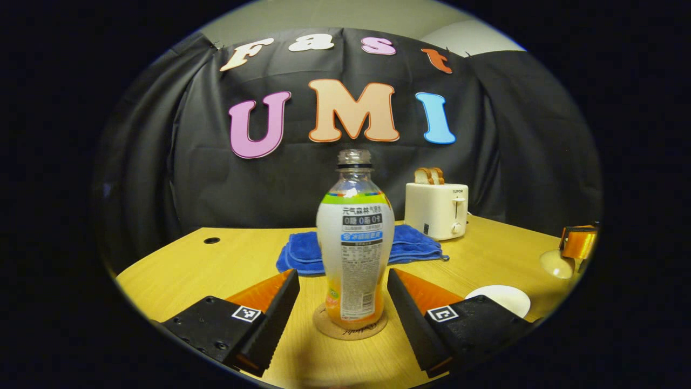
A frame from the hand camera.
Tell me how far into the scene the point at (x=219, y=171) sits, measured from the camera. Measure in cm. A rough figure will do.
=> approx. 55 centimeters
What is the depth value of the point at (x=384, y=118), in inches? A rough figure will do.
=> approx. 25 inches
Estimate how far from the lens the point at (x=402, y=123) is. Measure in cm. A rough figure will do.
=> approx. 65 centimeters
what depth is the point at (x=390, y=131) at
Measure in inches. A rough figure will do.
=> approx. 26 inches
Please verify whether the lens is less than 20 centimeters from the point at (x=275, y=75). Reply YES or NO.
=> NO
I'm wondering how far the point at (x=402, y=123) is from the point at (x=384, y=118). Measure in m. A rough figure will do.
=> approx. 0.08 meters
